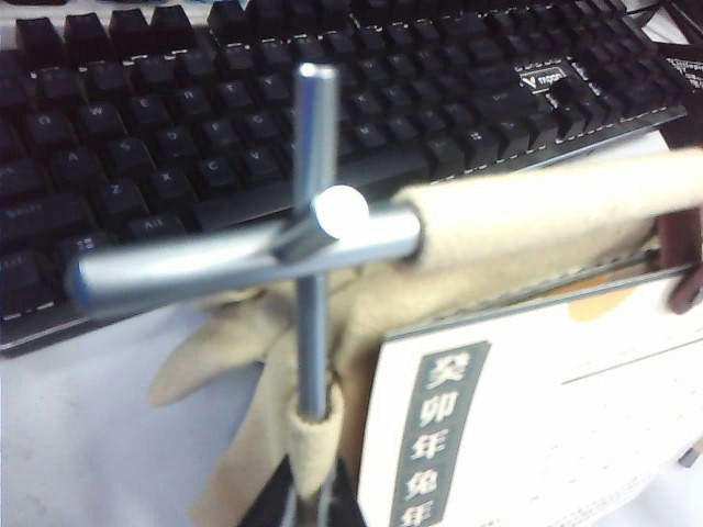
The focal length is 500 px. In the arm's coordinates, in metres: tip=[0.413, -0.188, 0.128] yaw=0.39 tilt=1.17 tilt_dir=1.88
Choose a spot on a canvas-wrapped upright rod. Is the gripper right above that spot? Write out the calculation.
Canvas-wrapped upright rod: pixel (313, 363)
Spot straight below the gripper: (312, 464)
Offset right in the picture ≈ -0.004 m
Offset up in the picture ≈ 0.007 m
Picture right, in the arm's axes = (cos(yaw), sin(yaw)) = (cos(0.39), sin(0.39)) = (0.925, 0.380)
Picture up, in the arm's axes = (-sin(yaw), cos(yaw)) = (-0.380, 0.925)
Move = offset right * picture right + offset up * picture up = -0.004 * (0.925, 0.380) + 0.007 * (-0.380, 0.925) = (-0.006, 0.005) m
New position = tip + move = (0.413, -0.188) + (-0.006, 0.005) = (0.407, -0.183) m
Length of the move = sqrt((-0.006)^2 + 0.005^2) = 0.008 m
Lined up (within 0.02 m)? 0.008 < 0.02, so yes
